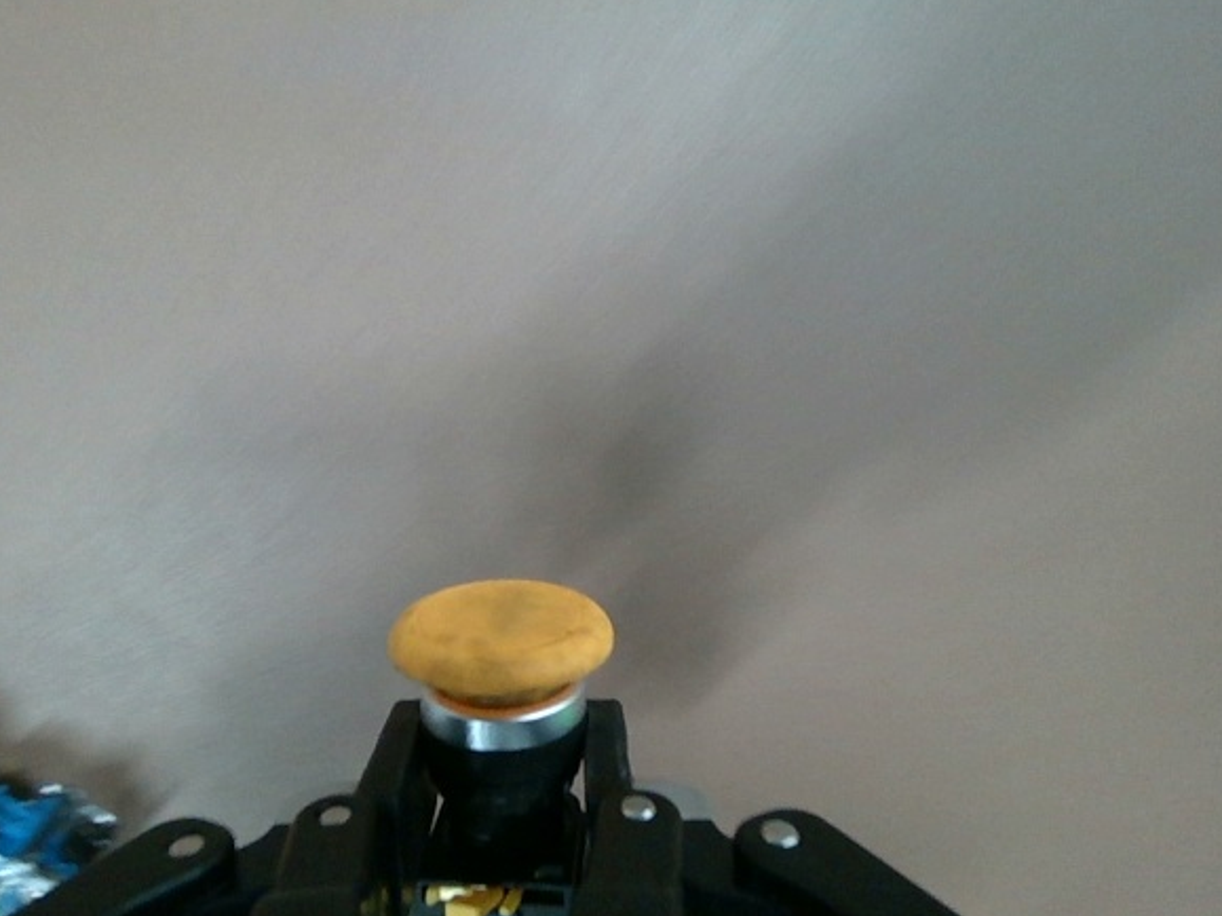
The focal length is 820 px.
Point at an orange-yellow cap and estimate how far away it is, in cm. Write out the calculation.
Pixel: (505, 640)
Edges: (394, 666), (612, 623)
Size in pixels = √((612 − 394)² + (666 − 623)²) = 222 px
True size ≈ 3.7 cm
Depth = focal length × true size ÷ size in pixels = 820 × 3.7 ÷ 222 = 13.7 cm
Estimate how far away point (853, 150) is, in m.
0.195
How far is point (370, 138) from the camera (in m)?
0.192
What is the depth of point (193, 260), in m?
0.197
